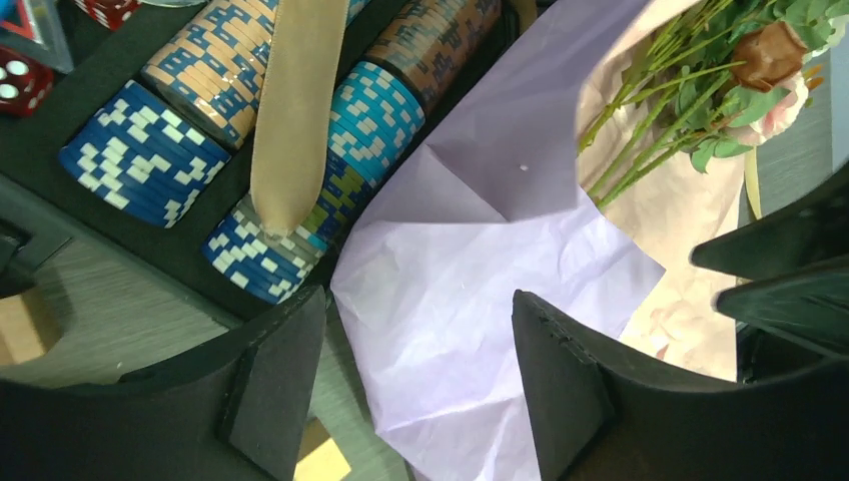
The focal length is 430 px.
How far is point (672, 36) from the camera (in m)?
0.325
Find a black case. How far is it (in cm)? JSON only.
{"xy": [113, 54], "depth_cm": 14.3}
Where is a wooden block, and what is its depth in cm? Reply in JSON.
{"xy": [30, 331], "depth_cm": 15.8}
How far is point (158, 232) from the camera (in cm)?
15.2
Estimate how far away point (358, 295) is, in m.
0.182
